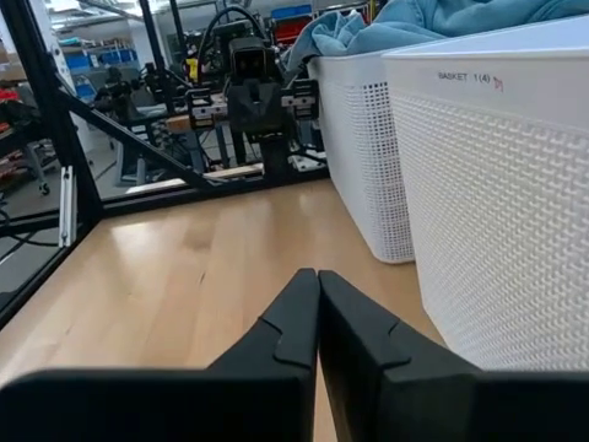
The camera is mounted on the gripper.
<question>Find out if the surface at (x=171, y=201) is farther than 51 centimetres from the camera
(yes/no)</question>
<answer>yes</answer>
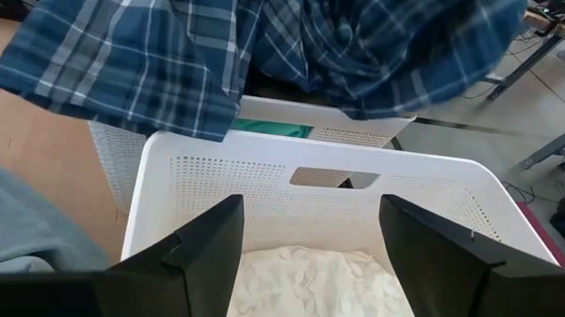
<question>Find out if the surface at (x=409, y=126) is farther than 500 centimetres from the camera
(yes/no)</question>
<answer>no</answer>
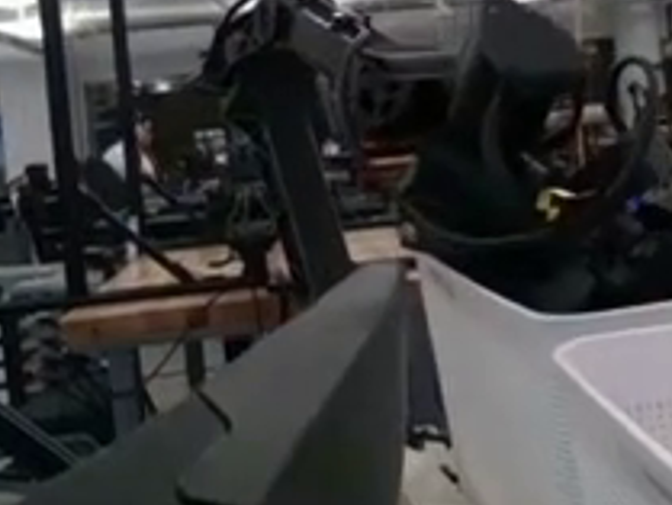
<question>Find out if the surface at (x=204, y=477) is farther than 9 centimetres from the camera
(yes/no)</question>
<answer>no</answer>
